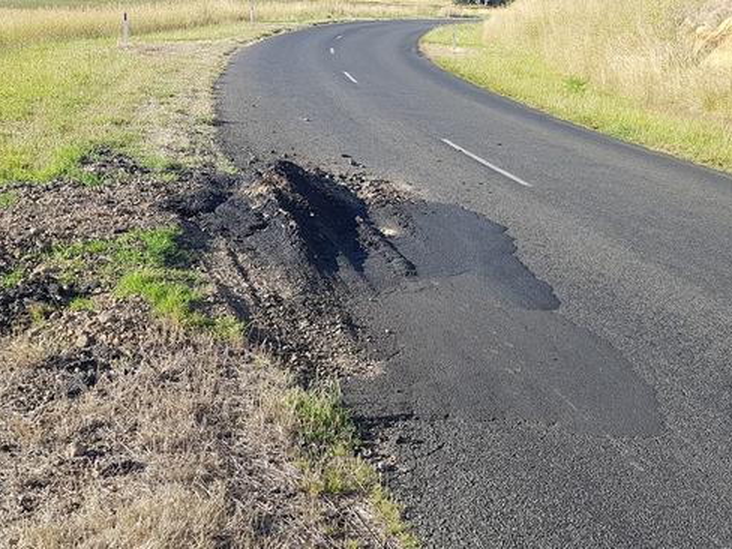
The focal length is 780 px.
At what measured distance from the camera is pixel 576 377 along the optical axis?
15.6 ft

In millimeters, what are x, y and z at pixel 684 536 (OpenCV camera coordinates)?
(1380, 1133, 3350)

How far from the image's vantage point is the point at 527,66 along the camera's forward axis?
22.1 m

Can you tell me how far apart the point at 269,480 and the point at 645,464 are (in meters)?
1.86

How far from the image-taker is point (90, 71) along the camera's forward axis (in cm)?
1688

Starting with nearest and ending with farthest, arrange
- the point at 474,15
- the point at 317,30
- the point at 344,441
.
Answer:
the point at 344,441, the point at 317,30, the point at 474,15

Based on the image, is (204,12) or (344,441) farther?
(204,12)

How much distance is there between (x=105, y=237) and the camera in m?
6.41

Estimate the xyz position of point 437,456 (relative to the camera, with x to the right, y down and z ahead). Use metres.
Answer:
(0.36, 0.91, 3.89)

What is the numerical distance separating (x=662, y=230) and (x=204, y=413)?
5482 mm

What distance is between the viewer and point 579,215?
324 inches

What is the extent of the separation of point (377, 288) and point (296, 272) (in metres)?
0.64

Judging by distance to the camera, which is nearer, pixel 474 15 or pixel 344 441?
pixel 344 441

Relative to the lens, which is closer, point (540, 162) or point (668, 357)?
point (668, 357)

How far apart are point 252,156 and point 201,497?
7.01m

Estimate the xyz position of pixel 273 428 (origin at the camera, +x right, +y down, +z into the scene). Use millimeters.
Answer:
(-461, 771, 3937)

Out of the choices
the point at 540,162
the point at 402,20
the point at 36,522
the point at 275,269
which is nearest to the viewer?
the point at 36,522

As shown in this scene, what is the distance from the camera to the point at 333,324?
17.5 ft

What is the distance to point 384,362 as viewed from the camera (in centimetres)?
486

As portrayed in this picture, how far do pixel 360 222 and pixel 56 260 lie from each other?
2.78m

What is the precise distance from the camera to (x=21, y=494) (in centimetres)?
327

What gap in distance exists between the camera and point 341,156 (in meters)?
10.2

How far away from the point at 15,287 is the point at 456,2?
67.1 metres
